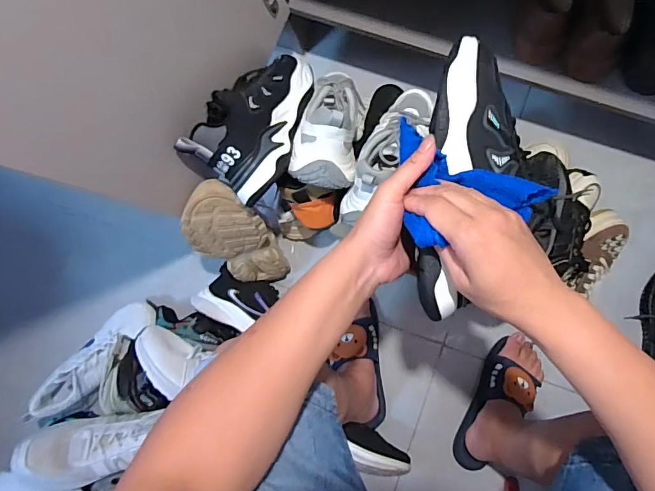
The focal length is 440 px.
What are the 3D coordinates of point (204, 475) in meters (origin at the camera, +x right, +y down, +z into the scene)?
(-0.083, 0.159, 0.317)

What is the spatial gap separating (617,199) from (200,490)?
822 millimetres

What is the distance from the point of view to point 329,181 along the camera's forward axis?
0.621 meters

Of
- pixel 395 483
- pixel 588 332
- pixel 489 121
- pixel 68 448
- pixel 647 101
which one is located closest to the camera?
pixel 588 332

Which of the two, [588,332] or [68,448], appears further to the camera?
[68,448]

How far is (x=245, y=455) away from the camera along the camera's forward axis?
33.7cm

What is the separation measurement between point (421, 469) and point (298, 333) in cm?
59.8

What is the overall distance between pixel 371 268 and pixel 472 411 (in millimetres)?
541

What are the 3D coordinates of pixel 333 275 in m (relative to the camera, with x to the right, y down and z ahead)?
(0.006, 0.025, 0.375)

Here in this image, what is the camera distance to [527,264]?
1.051ft

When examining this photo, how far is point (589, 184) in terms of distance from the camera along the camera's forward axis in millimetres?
658

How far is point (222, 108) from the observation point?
611 mm

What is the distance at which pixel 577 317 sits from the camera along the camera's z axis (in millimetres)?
311

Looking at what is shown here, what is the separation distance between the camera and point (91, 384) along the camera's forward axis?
0.867 meters

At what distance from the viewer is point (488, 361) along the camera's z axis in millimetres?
786

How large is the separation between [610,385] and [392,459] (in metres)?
0.540

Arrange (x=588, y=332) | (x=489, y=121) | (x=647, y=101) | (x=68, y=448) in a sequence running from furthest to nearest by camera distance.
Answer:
(x=68, y=448), (x=647, y=101), (x=489, y=121), (x=588, y=332)

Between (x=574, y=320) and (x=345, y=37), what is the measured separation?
763 mm

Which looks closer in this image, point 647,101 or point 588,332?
point 588,332

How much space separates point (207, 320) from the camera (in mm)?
826

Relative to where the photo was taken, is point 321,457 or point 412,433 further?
point 412,433

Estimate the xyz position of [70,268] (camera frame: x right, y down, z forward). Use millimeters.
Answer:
(-681, 60, 1268)

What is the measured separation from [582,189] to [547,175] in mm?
68
